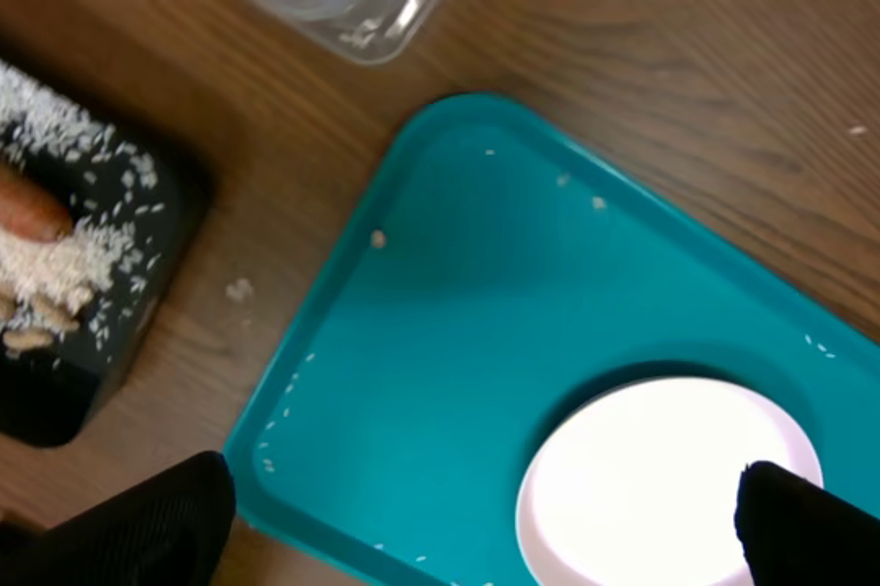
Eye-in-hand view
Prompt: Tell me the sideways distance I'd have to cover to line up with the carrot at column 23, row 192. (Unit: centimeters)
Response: 23.8 cm left

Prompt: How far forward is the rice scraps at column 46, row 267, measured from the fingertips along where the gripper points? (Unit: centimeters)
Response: 19.6 cm

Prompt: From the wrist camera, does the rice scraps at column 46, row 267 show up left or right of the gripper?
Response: left

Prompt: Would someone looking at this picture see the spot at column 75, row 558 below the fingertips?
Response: yes

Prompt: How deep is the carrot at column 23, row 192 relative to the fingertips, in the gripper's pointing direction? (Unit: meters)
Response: 0.193 m

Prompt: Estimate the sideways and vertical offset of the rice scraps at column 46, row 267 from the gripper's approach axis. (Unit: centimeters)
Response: 24.4 cm left; 4.2 cm down

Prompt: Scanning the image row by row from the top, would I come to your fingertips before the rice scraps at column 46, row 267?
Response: no

